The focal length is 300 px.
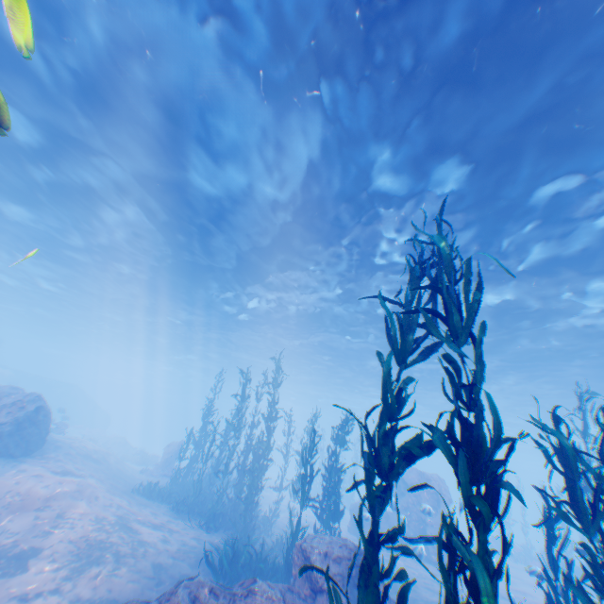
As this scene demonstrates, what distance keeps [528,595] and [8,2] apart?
2475 cm

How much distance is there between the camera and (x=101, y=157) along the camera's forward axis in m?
12.7

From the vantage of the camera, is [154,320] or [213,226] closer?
[213,226]

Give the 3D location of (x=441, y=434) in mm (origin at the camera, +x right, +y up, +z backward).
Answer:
(1738, -1655, -3770)

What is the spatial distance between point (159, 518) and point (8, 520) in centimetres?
507

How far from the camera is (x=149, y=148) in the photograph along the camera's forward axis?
11797 millimetres

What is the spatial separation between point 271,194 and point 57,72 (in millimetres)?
7855

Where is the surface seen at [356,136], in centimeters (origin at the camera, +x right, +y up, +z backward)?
(174, 530, -966)

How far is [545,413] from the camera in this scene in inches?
1224

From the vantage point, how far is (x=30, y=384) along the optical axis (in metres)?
42.9

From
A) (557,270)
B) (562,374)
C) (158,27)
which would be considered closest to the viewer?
(158,27)

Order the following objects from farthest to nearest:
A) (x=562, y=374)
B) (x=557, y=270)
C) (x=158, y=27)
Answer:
(x=562, y=374) > (x=557, y=270) > (x=158, y=27)

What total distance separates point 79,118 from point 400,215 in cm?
1271

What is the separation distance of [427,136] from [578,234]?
7.16 m

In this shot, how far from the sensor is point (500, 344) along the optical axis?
20.0 meters

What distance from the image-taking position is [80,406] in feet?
142

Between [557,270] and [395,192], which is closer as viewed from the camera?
[395,192]

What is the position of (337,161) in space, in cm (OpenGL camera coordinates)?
(124, 492, -1059)

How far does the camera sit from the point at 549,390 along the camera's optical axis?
25.2 m

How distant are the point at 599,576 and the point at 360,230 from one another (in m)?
11.7

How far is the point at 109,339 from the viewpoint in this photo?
4278 cm

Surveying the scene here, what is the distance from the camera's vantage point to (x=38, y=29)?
8.84m

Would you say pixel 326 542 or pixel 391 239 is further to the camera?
pixel 391 239
